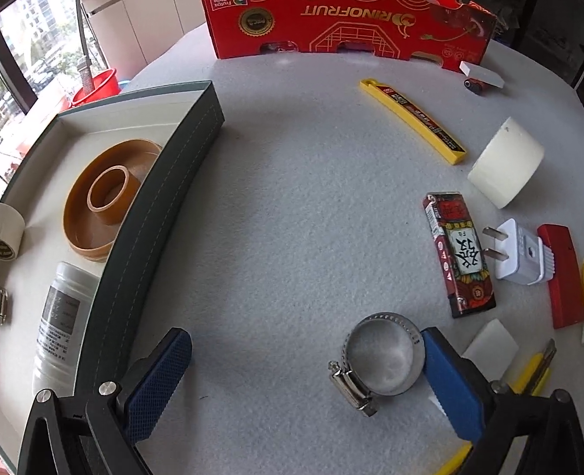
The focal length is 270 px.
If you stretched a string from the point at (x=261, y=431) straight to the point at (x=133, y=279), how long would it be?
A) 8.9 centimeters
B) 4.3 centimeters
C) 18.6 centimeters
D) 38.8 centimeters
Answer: A) 8.9 centimeters
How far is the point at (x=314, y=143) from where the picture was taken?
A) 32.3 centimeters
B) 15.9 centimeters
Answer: B) 15.9 centimeters
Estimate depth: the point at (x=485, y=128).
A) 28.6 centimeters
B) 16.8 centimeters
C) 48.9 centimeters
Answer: B) 16.8 centimeters
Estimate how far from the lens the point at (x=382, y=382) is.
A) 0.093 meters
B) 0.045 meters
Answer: A) 0.093 meters
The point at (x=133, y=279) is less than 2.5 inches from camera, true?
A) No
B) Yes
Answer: A) No
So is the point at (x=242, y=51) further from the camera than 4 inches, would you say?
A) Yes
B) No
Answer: A) Yes
